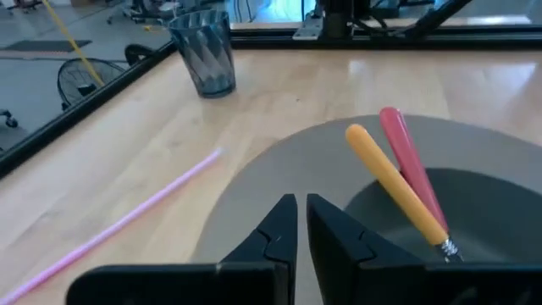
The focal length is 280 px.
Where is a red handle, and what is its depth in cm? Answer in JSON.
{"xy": [413, 165], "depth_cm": 19.1}
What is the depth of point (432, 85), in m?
0.399
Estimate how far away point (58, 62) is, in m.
3.415
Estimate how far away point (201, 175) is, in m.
0.312
